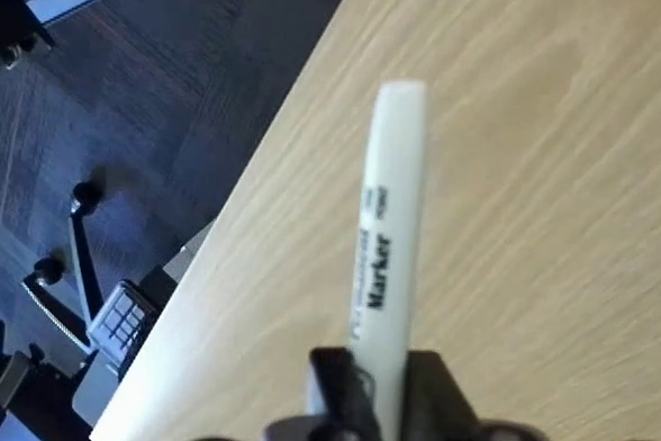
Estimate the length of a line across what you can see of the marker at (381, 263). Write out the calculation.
True size ≈ 1.2 cm
Opposite edges: (355, 261), (416, 267)
Size in pixels = √((416 - 355)² + (267 - 261)²) = 61 px
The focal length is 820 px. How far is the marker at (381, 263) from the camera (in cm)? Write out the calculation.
Distance from the camera = focal length · true size / size in pixels = 820 · 1.2 / 61 = 16.1 cm
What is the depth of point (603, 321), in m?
0.406
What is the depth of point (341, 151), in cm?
43.7
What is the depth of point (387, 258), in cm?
15.6
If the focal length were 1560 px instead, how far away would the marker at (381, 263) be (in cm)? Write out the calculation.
Distance from the camera = focal length · true size / size in pixels = 1560 · 1.2 / 61 = 30.7 cm
